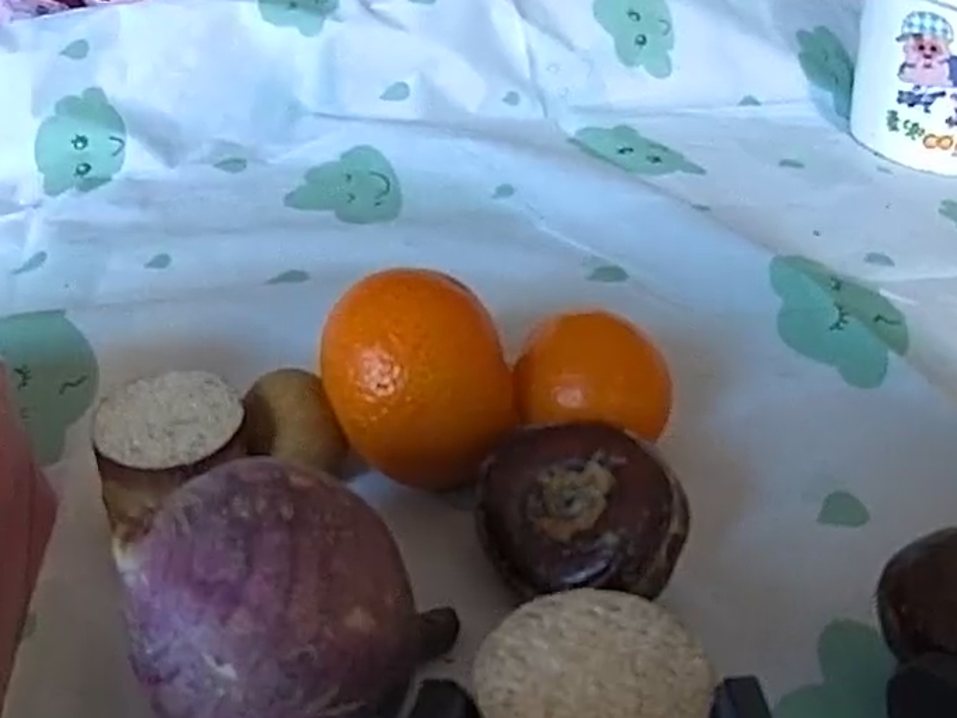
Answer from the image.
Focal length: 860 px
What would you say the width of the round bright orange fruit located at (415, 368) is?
1.4 in.
